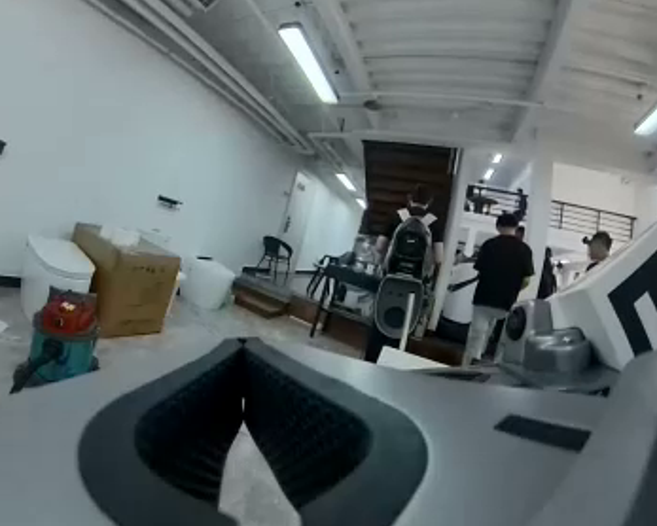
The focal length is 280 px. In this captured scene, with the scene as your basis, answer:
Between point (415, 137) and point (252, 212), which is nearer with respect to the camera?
point (415, 137)

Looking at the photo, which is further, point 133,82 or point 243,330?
point 243,330

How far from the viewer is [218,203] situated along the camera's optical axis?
3370 mm

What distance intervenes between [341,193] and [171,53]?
4.999 metres

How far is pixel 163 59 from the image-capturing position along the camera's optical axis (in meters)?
1.965

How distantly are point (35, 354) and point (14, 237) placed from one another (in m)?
1.242

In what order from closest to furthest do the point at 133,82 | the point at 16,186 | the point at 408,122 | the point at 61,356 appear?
the point at 61,356 → the point at 16,186 → the point at 133,82 → the point at 408,122

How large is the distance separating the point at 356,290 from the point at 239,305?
62.63 inches

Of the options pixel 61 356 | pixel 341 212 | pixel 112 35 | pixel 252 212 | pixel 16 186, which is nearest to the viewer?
pixel 61 356

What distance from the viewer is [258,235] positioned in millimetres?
4474

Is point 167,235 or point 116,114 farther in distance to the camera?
point 167,235

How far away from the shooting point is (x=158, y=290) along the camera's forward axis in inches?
72.31

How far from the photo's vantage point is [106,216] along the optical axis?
6.569 ft

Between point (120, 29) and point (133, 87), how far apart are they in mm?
555

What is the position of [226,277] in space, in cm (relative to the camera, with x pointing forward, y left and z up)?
(300.7, 108.8, -18.1)

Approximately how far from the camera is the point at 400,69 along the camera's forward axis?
8.100 feet

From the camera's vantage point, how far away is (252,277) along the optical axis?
4212 mm

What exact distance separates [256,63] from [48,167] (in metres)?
2.419

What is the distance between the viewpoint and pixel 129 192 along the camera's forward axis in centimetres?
214.4

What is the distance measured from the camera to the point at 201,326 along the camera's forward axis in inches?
96.93

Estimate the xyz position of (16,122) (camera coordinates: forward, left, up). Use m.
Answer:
(1.031, 2.084, 0.891)

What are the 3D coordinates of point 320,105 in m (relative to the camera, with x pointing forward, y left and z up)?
(3.515, 0.010, 2.088)

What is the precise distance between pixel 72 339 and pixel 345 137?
3.818 meters
